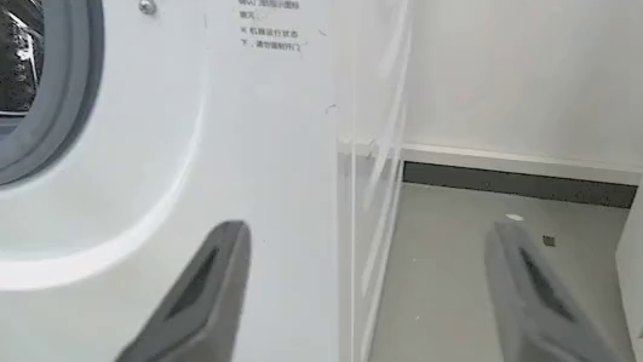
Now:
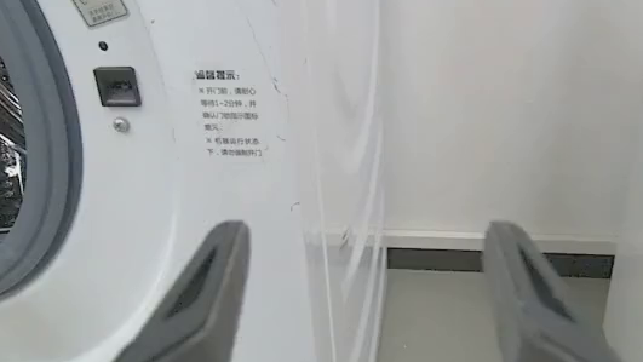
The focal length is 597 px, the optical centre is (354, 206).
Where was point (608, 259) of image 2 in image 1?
[630, 189]
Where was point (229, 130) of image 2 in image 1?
[266, 19]
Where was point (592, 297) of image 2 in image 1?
[607, 227]
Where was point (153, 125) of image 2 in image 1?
[182, 8]
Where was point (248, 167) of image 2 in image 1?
[284, 62]
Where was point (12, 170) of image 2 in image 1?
[25, 53]
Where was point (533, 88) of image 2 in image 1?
[574, 3]
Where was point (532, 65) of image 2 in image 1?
out of view
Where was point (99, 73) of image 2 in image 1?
out of view
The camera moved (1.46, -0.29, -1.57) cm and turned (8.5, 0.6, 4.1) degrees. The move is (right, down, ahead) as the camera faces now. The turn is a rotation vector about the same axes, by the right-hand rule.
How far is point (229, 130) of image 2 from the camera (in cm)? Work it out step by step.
In image 1: (266, 19)
Lens distortion: small
With the camera's turn undone = (266, 19) rotated by (-8.5, -0.6, -4.1) degrees = (253, 119)
Shift in x = 253 - 229 = 24 px
Pixels from centre = 253 - 354 = -101 px
Depth = (focal length * move right - pixels from centre * move ahead) / shift = (597 * 1.46 - (-101) * (-1.57)) / 24 = (871.62 - 158.57) / 24 = 713.05 / 24 = 29.7 cm
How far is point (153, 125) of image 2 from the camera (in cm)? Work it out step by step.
In image 1: (182, 8)
Lens distortion: small
With the camera's turn undone = (182, 8) rotated by (-8.5, -0.6, -4.1) degrees = (171, 114)
Shift in x = 171 - 153 = 18 px
Pixels from centre = 171 - 354 = -183 px
Depth = (focal length * move right - pixels from centre * move ahead) / shift = (597 * 1.46 - (-183) * (-1.57)) / 18 = (871.62 - 287.31) / 18 = 584.31 / 18 = 32.5 cm
